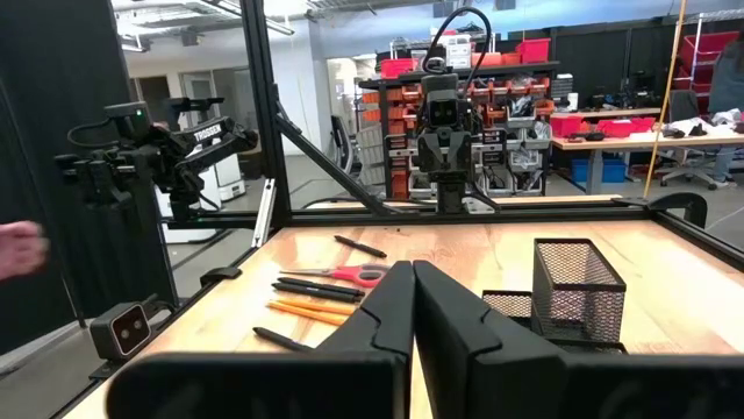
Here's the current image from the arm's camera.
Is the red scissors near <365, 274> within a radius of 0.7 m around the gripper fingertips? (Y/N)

Y

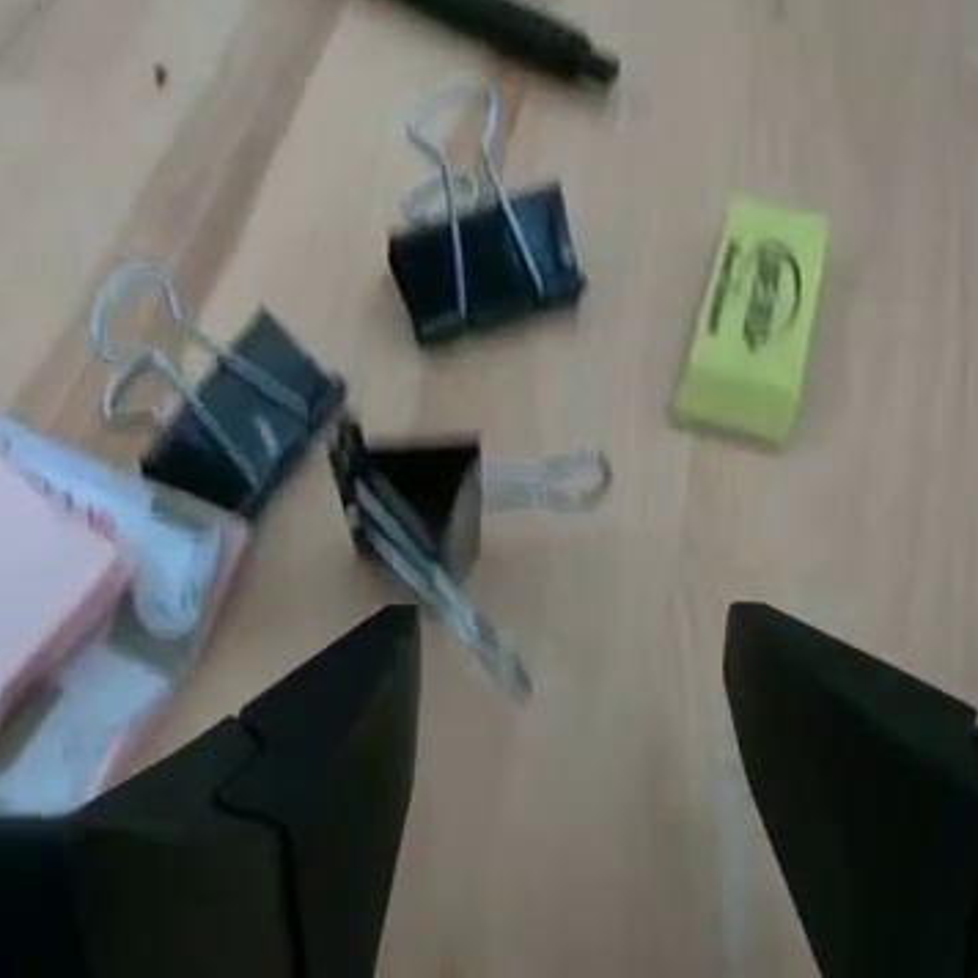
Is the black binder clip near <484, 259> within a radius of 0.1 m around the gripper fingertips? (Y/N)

Y

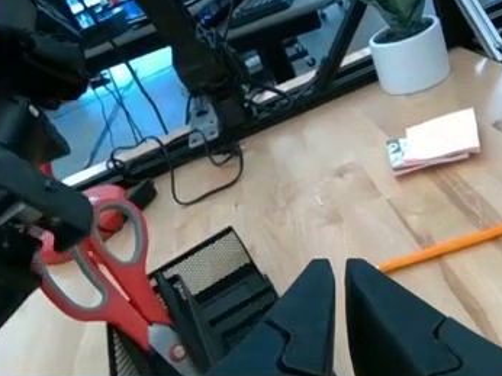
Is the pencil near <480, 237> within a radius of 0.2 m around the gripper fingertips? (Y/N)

N

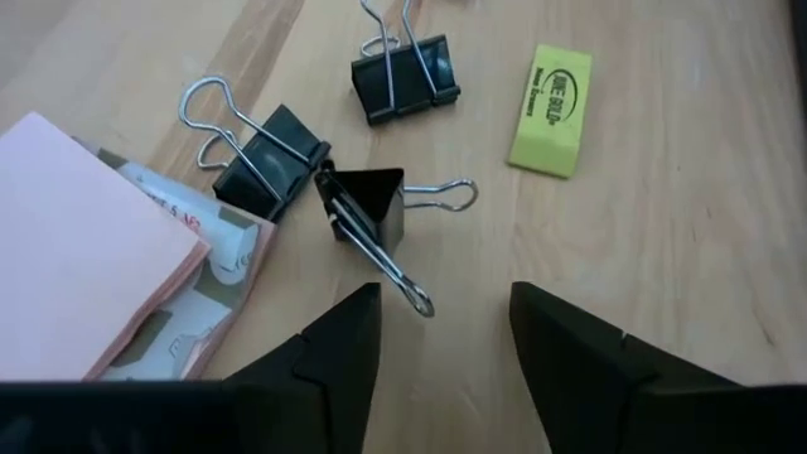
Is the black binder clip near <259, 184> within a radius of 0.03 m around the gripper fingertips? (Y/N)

N

